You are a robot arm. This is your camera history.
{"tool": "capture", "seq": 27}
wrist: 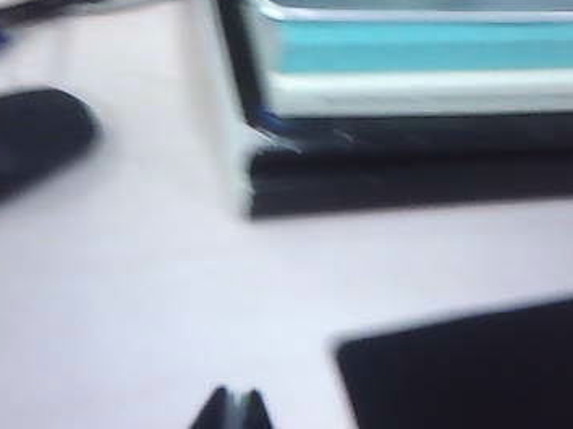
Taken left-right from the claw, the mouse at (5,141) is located 154 mm to the left.
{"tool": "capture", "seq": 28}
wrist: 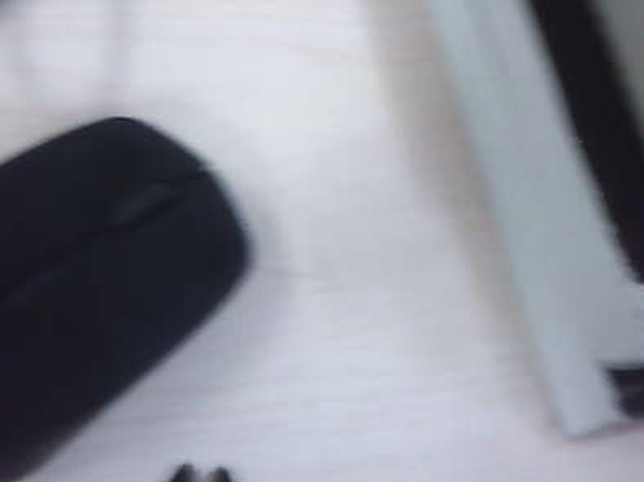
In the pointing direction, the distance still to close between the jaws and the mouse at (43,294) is 62 mm.
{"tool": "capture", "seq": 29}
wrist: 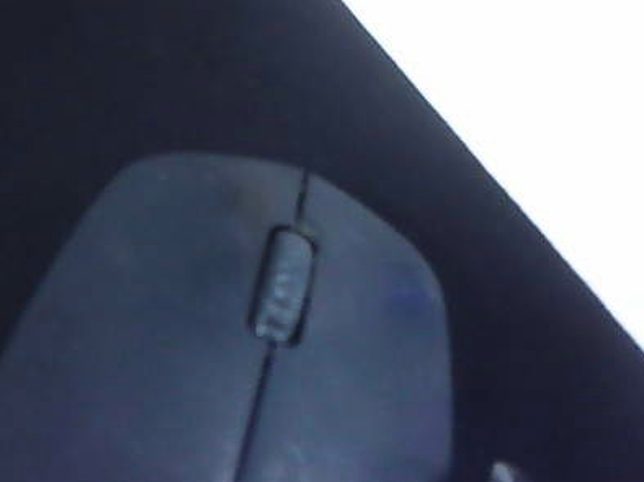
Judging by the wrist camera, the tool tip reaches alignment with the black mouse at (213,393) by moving up.
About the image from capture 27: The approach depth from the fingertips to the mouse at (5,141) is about 268 mm.
